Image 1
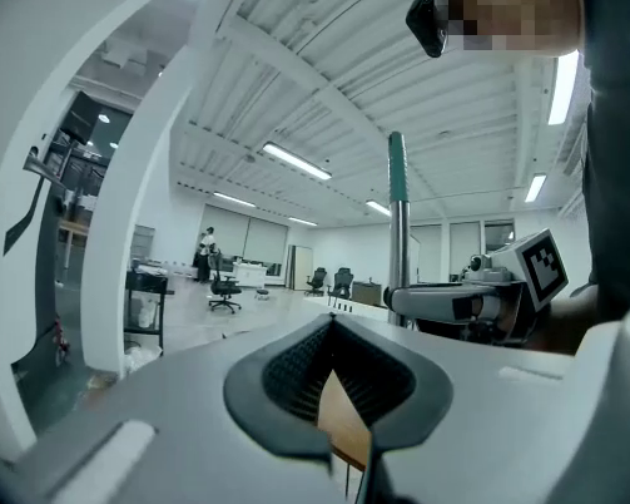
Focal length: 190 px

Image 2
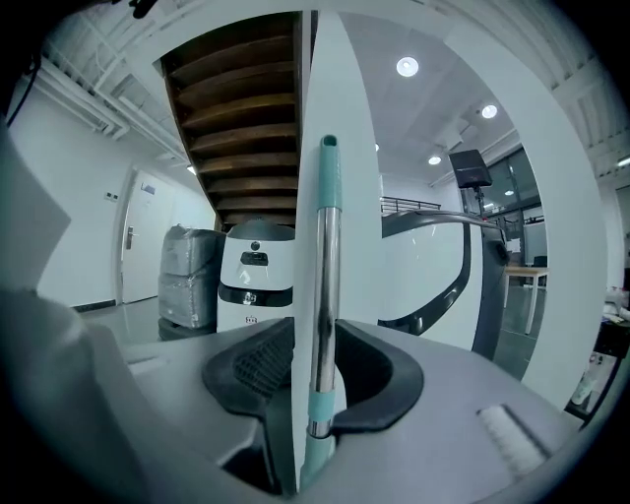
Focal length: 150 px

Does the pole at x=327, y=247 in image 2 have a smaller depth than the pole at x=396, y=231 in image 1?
Yes
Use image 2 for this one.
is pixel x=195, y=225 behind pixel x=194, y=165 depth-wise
Yes
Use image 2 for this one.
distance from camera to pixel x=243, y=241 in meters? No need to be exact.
0.9 m
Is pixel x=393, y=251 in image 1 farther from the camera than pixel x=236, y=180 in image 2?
No
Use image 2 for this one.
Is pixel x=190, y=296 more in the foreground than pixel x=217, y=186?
Yes
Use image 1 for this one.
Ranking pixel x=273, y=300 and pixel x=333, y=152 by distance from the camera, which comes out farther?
Pixel x=273, y=300
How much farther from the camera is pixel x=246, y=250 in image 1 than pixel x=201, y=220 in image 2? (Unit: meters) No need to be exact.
2.6 m
